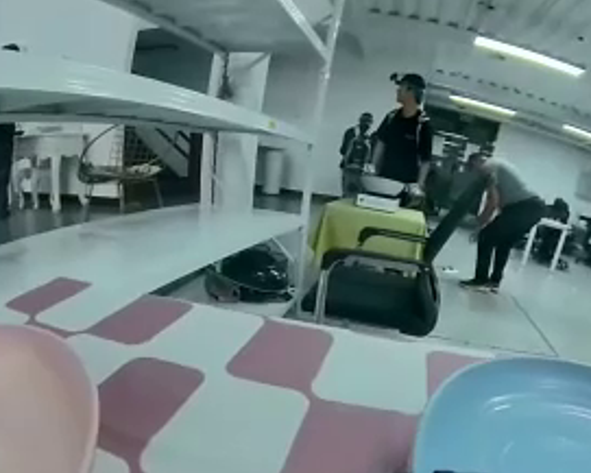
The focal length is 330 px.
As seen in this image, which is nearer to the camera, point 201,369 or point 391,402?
point 391,402

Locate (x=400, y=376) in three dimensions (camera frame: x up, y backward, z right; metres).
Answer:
(-0.100, -0.215, 0.072)

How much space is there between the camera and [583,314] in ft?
7.42

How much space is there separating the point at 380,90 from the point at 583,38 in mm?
2894

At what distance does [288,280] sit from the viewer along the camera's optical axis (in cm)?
181.9

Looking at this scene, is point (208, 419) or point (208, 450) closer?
point (208, 450)

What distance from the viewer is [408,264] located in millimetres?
989

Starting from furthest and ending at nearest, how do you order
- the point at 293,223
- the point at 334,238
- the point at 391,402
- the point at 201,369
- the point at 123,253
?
1. the point at 334,238
2. the point at 293,223
3. the point at 123,253
4. the point at 201,369
5. the point at 391,402

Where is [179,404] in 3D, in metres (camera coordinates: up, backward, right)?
(-0.096, -0.190, -0.075)

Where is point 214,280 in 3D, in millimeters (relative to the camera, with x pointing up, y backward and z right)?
(-205, -1698, -400)

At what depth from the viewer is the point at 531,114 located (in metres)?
4.50

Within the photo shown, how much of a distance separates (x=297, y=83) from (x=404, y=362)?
554.1 centimetres

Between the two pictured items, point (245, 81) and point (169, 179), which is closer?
point (245, 81)

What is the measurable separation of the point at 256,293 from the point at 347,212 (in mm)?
739

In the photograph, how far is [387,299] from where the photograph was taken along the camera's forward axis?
1158 mm

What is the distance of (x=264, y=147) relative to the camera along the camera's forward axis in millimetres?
5343

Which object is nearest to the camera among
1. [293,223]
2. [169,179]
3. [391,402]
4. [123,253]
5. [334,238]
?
[391,402]

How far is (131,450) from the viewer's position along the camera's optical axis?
0.501 ft

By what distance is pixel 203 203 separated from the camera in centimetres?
194.5

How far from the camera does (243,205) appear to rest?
206.9cm

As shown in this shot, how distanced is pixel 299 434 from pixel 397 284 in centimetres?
123.6

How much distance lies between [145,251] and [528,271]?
439.6 centimetres

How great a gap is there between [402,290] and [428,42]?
431.4 cm
